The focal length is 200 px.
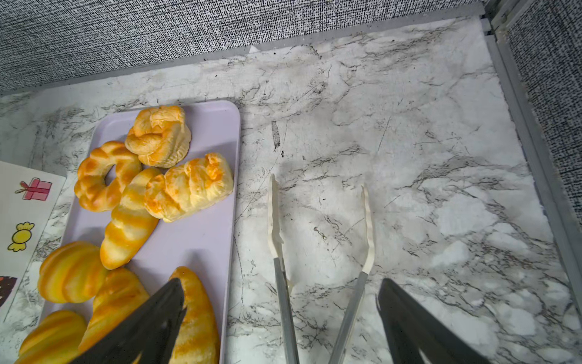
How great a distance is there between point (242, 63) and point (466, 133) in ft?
1.092

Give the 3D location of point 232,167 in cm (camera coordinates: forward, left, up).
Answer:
(28.9, 7.1, 1.0)

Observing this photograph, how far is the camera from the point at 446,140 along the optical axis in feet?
0.815

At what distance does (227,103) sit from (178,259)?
0.714 ft

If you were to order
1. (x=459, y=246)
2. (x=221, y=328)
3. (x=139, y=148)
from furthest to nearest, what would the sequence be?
(x=139, y=148) > (x=221, y=328) > (x=459, y=246)

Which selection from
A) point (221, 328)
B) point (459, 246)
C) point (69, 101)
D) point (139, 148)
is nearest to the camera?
point (459, 246)

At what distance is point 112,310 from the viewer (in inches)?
9.03

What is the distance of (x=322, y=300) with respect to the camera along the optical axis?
0.228m

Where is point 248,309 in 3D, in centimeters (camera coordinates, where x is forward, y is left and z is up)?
(24.0, 4.0, -14.9)

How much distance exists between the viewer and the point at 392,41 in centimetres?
29.9

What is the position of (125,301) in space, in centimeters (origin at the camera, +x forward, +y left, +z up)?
(23.7, 18.3, -13.8)

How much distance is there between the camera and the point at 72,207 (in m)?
0.317

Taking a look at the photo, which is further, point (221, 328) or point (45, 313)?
point (45, 313)

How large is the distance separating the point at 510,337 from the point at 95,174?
537mm

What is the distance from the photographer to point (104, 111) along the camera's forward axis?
377 millimetres

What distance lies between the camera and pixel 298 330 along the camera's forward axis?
8.83 inches

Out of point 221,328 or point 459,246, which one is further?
point 221,328

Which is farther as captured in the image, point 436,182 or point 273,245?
point 436,182

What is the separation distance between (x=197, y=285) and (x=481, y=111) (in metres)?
0.396

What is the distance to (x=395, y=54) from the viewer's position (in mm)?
293

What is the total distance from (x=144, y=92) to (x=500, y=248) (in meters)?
0.546

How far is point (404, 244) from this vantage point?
228 millimetres

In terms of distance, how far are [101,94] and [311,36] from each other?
0.406m
